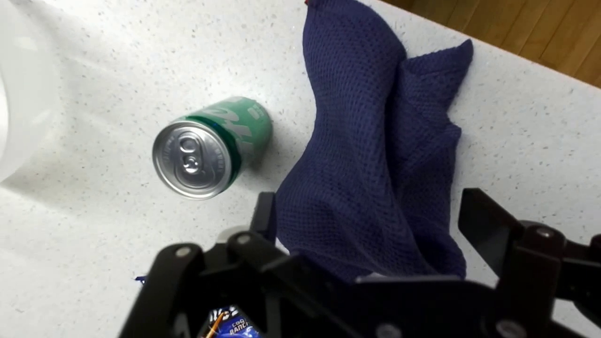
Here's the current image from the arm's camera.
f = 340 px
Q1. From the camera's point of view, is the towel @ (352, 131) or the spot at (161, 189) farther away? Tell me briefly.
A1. The spot at (161, 189) is farther.

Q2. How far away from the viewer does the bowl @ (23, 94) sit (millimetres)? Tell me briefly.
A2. It's 311 mm away.

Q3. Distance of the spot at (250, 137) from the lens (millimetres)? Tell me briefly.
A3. It's about 253 mm away.

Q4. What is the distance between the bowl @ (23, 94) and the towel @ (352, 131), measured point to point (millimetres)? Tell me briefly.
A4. Approximately 298 mm.

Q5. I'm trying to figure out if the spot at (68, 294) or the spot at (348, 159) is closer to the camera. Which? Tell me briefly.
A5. That would be the spot at (348, 159).

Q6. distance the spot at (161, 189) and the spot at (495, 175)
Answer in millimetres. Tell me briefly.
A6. Straight line: 320 mm.

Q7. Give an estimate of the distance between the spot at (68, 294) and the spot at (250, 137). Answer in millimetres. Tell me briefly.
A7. I get 351 mm.

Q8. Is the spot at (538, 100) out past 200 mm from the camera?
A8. Yes.

